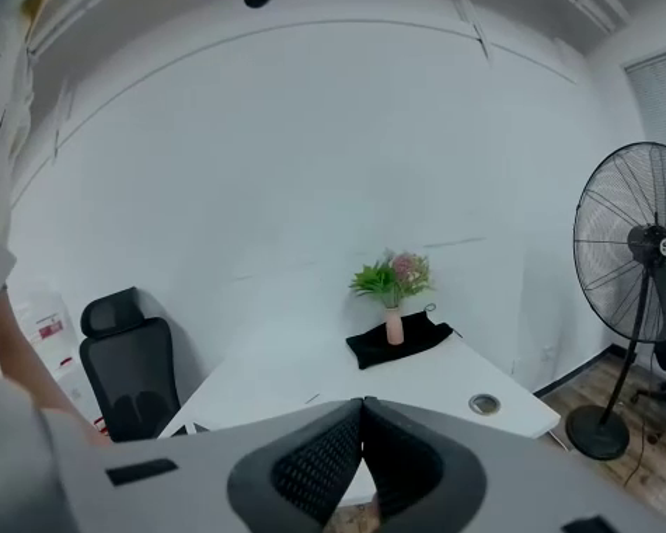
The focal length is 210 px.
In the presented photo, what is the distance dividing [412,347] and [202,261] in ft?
2.651

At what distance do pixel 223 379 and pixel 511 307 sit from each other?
1240mm

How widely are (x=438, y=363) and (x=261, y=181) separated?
817 millimetres

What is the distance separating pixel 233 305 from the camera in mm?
774

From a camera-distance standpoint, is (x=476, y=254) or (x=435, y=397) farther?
(x=476, y=254)

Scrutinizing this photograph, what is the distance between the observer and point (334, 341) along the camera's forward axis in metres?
0.776

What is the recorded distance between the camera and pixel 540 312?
0.775 meters

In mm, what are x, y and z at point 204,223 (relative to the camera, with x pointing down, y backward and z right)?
(-165, -748, -479)

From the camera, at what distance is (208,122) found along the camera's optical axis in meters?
0.714

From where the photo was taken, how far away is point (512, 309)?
773mm

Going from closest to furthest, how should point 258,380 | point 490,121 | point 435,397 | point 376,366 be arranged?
point 435,397
point 376,366
point 258,380
point 490,121

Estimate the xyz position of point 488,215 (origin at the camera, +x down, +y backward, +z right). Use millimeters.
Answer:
(-234, -740, 638)

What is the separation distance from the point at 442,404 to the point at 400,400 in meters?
0.093

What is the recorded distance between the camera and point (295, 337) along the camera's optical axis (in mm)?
783

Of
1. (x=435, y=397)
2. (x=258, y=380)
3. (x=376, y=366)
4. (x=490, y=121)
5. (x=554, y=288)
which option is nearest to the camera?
(x=435, y=397)

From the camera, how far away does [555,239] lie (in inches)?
29.25

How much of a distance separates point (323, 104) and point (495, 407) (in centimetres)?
104.1

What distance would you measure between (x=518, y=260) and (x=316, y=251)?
89.6cm

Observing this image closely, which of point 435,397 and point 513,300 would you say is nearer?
point 435,397

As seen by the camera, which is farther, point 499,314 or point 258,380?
point 499,314

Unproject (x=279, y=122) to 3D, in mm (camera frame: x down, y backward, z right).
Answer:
(-526, -717, -204)

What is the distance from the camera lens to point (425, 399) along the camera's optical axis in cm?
37.5

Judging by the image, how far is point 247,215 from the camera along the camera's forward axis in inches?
29.39
